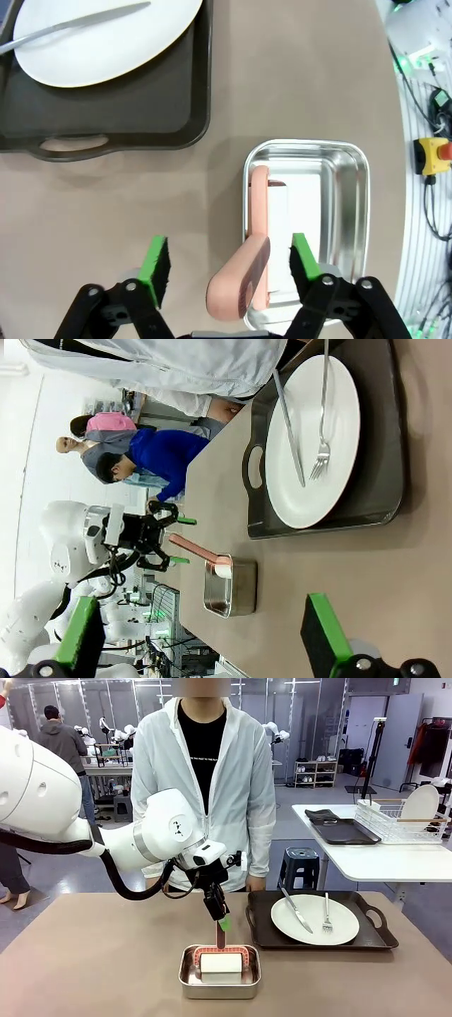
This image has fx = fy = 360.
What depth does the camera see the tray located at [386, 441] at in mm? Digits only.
388
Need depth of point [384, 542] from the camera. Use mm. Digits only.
385
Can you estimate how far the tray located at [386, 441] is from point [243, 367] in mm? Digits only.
440
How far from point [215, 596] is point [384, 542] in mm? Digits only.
517
